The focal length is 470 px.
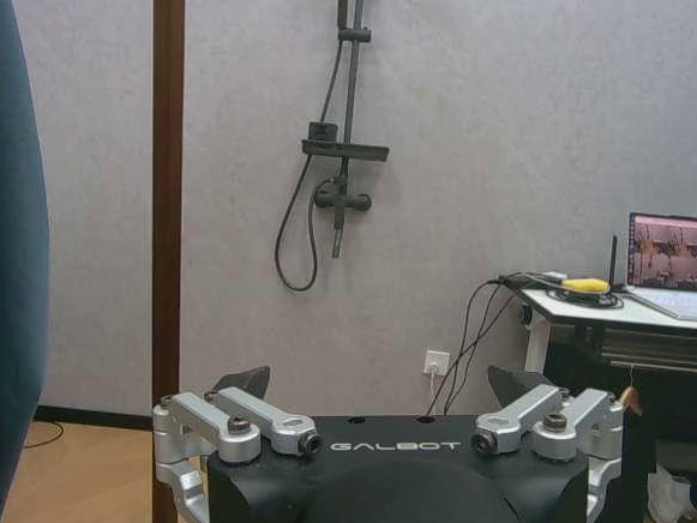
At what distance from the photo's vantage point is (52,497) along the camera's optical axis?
1.431 m

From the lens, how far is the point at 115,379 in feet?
5.937

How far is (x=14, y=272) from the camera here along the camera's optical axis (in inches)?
15.82

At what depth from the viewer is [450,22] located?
5.078 feet

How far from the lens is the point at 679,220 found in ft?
4.735

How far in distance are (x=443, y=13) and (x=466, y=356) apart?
3.865 feet

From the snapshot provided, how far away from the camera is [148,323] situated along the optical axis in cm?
175.3

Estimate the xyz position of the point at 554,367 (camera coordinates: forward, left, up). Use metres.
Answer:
(1.508, -0.666, -0.343)

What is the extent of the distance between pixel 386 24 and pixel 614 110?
2.667 feet

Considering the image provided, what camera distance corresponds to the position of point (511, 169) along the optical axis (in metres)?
1.611

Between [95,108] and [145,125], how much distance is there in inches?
7.37

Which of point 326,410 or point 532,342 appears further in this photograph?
point 326,410

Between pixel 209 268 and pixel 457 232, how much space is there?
2.942 feet

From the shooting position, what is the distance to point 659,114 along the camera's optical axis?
155.6cm

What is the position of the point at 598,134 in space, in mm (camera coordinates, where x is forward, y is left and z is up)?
(1577, -842, 427)

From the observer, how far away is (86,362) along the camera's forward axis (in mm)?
1805

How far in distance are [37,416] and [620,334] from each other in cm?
205.5

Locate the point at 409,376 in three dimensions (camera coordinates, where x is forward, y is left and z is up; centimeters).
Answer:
(174.7, -22.7, -42.5)

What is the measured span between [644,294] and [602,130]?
1.904ft
